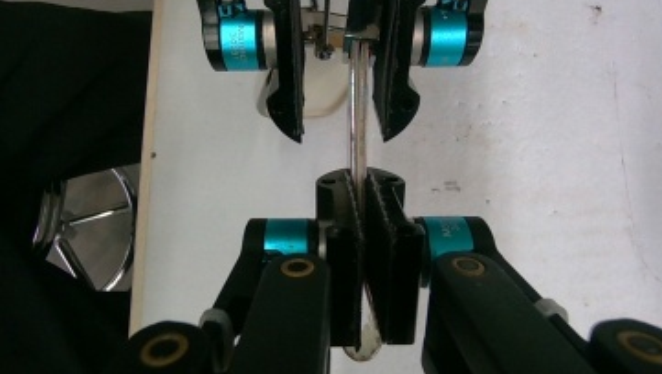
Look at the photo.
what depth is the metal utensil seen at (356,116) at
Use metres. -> 0.098 m
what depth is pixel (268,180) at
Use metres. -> 0.212 m
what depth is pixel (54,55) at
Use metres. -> 0.324 m
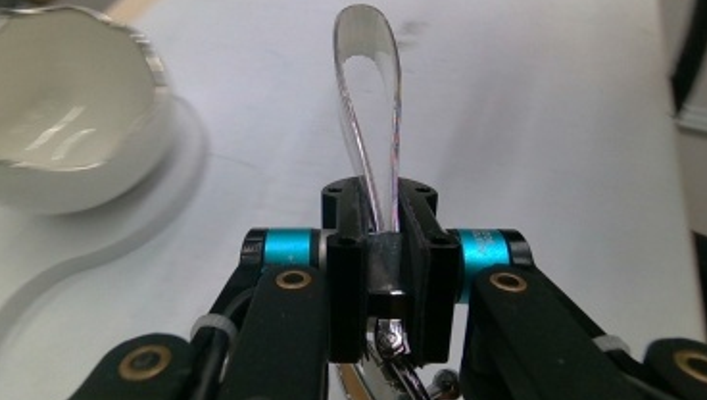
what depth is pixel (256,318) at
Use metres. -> 0.062 m
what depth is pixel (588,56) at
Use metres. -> 0.356 m
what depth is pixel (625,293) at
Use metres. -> 0.241 m
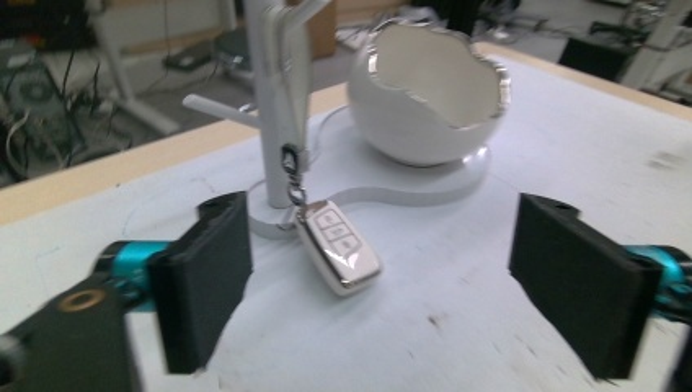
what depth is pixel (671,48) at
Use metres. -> 1.536 m
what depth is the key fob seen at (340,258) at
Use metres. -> 0.224 m
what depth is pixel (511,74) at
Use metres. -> 0.539 m
